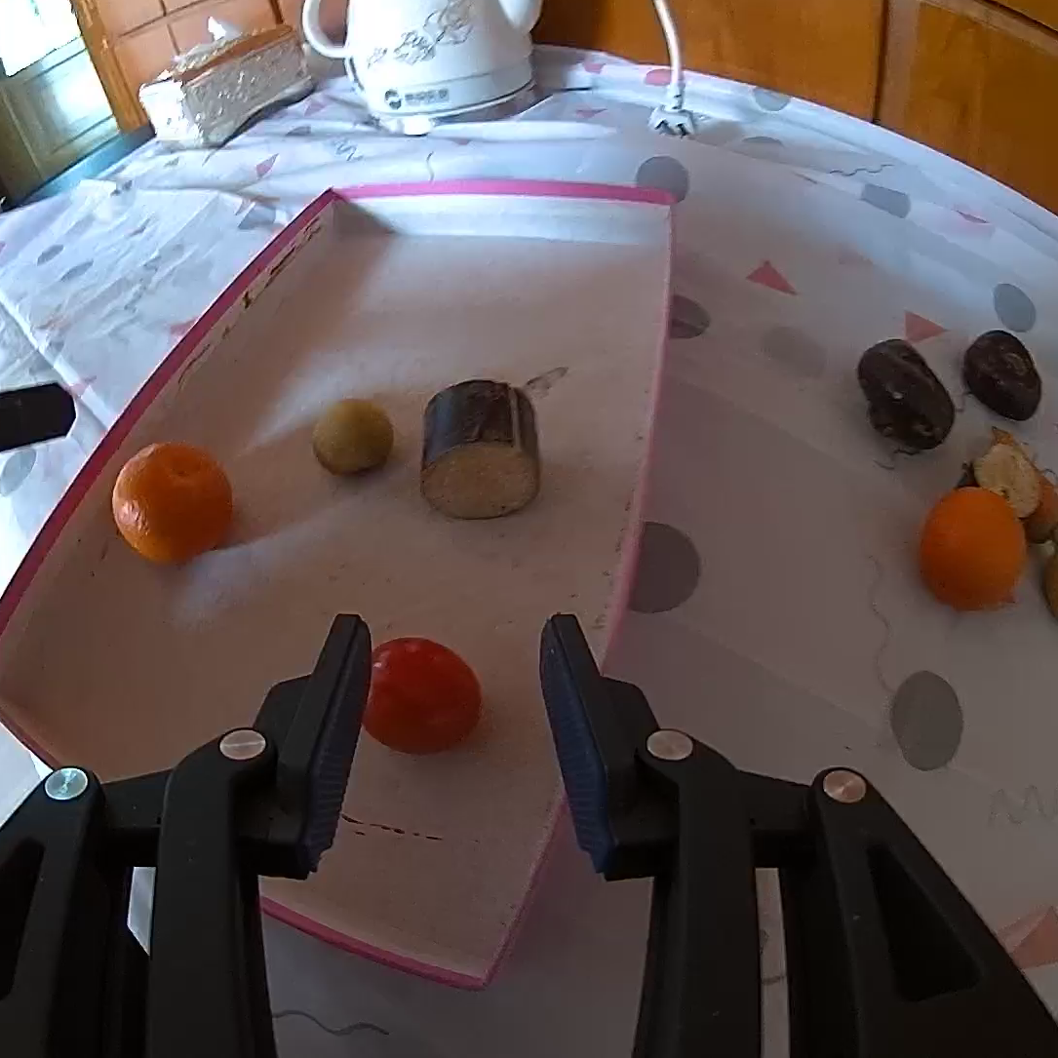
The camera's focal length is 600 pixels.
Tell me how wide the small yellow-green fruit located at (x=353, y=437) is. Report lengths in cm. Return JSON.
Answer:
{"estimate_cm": 2.7}
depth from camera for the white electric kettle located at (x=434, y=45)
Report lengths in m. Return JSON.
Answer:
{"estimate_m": 0.368}
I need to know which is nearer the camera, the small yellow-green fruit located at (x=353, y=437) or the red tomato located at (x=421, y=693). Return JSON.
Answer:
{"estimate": "red tomato"}
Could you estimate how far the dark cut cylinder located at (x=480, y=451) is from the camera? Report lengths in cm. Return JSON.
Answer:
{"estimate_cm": 16.3}
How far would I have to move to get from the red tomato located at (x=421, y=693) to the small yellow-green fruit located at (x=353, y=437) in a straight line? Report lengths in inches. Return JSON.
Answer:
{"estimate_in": 3.5}
